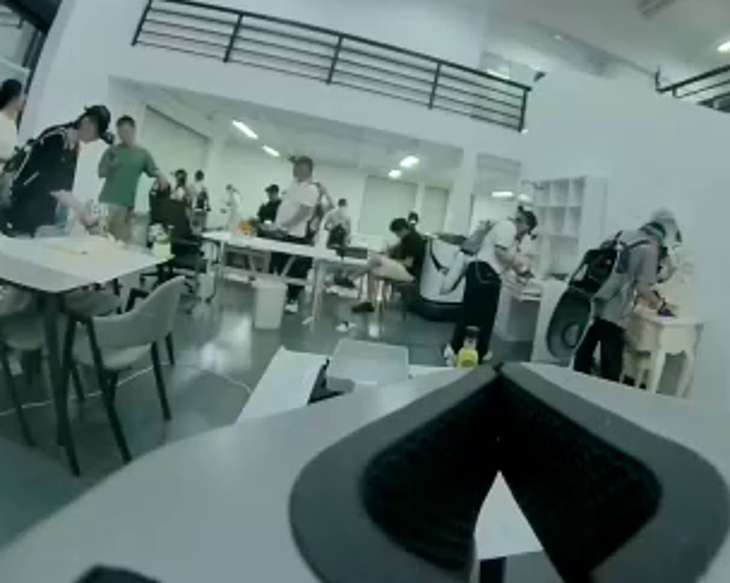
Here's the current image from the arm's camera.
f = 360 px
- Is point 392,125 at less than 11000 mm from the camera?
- Yes.
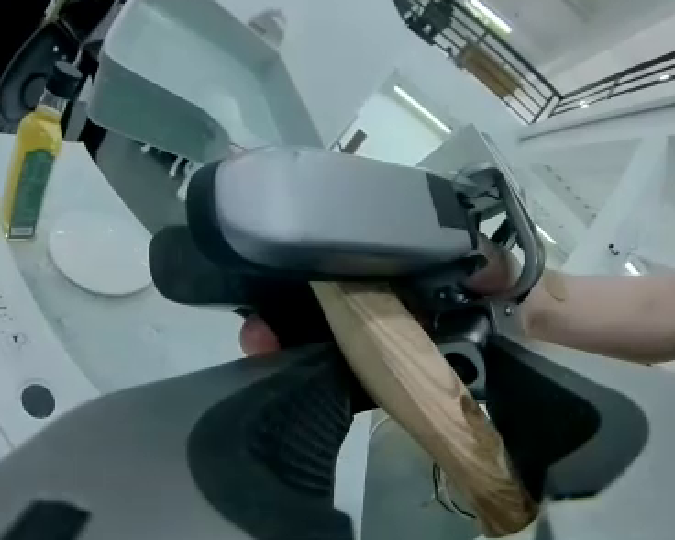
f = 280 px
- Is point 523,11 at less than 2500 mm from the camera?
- No.
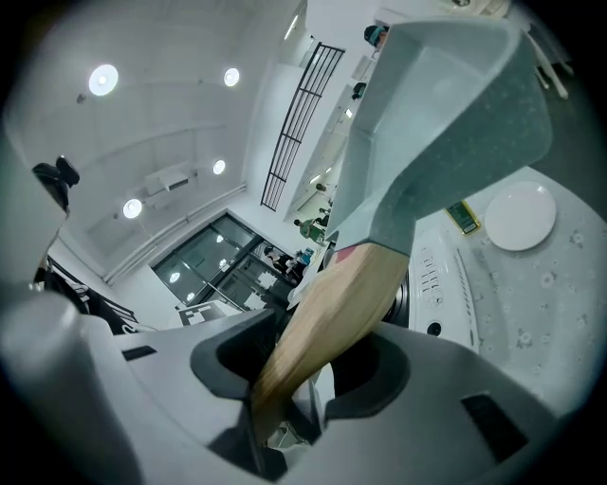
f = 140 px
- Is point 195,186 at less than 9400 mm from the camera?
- Yes.
